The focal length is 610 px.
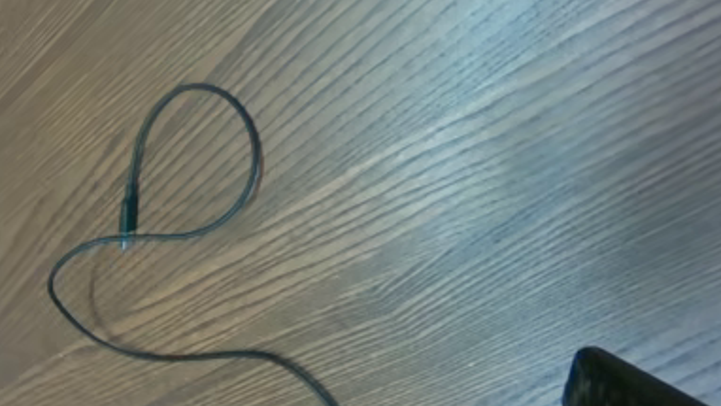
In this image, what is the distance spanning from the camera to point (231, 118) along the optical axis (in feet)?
1.384

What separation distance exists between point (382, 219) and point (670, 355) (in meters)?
0.173

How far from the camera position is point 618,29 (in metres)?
0.343

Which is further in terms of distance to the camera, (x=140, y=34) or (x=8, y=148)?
(x=8, y=148)

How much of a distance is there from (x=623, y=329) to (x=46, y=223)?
17.07 inches

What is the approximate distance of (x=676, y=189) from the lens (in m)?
0.350

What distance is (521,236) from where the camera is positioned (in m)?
0.378

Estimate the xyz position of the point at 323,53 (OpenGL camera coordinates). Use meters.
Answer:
(-0.024, 0.097, -0.393)

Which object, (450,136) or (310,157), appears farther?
(310,157)

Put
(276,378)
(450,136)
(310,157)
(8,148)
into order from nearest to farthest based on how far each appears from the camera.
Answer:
1. (450,136)
2. (310,157)
3. (276,378)
4. (8,148)

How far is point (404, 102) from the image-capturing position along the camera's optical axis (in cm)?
38.4

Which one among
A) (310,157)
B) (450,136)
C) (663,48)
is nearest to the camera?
(663,48)

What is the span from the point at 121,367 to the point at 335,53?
1.022 ft

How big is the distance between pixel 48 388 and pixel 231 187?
27.3cm

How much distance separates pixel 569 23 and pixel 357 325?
0.744 ft

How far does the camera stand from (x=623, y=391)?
0.090 meters

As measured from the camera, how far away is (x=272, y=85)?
1.338 feet

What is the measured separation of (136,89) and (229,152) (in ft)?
0.301

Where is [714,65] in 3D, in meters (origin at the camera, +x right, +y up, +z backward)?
(0.178, 0.071, -0.333)

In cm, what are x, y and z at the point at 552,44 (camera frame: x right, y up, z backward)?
(10.5, 8.9, -35.3)

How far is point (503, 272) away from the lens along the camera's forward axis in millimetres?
385

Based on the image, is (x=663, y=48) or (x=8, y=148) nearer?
(x=663, y=48)

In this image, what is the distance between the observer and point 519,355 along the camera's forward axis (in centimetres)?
39.2
